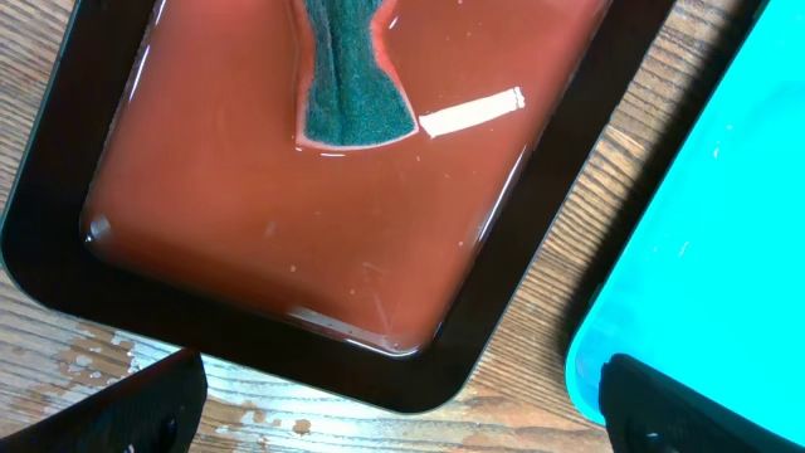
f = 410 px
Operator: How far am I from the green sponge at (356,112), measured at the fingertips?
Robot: About 0.102 meters.
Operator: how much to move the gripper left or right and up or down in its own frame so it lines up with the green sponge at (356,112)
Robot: 0.017 meters to the left, 0.043 meters up.
